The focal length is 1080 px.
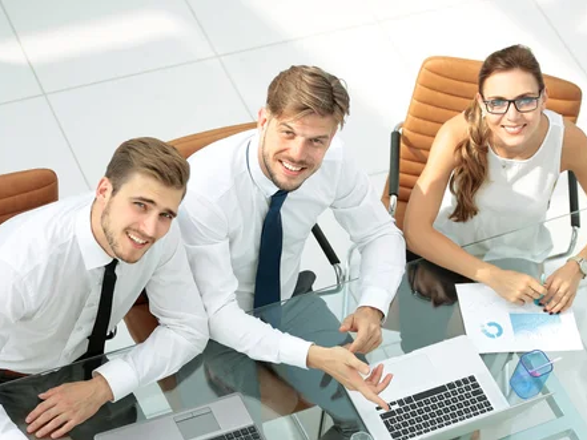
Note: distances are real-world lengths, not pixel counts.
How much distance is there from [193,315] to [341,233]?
1.65 meters

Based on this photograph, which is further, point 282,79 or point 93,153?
point 93,153

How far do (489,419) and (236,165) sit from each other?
936 mm

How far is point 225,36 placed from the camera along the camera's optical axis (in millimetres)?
4852

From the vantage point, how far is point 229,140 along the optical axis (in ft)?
9.71

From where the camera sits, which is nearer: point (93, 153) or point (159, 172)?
point (159, 172)

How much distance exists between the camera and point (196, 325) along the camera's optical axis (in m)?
2.77

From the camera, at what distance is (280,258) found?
306 cm

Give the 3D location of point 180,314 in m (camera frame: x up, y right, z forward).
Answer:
(-0.24, -0.29, 2.76)

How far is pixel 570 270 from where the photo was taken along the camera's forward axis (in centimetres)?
310

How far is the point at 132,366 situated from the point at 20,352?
35 cm

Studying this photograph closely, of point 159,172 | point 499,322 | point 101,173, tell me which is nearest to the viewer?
point 159,172

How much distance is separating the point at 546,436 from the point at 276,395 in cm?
72

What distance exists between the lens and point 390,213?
3.53m

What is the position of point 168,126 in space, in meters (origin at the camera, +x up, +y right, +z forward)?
(0.39, -0.52, 4.47)

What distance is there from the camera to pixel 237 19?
16.2ft

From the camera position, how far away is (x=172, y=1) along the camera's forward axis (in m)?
4.91

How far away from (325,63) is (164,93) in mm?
755

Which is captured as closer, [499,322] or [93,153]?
[499,322]

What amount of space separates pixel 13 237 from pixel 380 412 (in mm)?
998

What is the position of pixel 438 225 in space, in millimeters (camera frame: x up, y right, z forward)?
(-17, 468, 3485)

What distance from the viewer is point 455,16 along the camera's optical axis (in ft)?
16.9

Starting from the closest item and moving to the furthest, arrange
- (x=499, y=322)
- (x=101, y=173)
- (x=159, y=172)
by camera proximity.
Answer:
(x=159, y=172) → (x=499, y=322) → (x=101, y=173)
